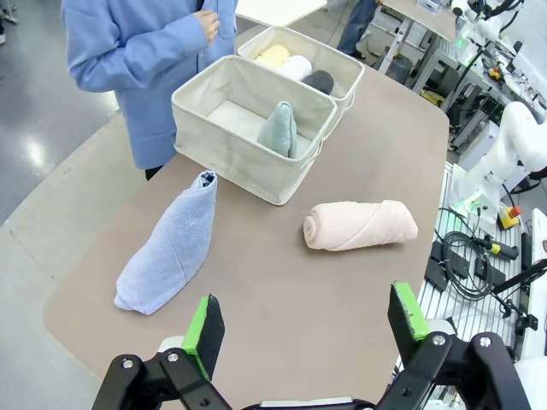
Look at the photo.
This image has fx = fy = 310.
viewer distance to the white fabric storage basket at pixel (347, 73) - 777 mm
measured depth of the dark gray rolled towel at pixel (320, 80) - 755 mm
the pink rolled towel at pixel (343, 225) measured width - 81 mm
